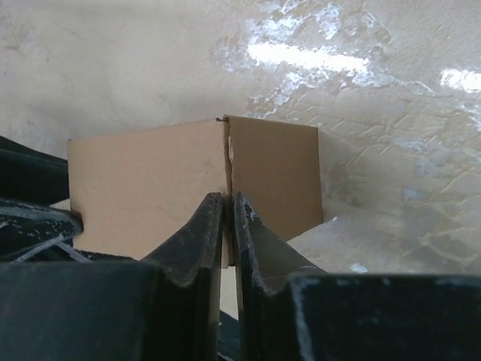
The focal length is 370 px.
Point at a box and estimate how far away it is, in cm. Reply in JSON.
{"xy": [139, 184], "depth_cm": 17.4}
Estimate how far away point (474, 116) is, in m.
0.186
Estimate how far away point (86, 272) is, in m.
0.033
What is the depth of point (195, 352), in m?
0.062
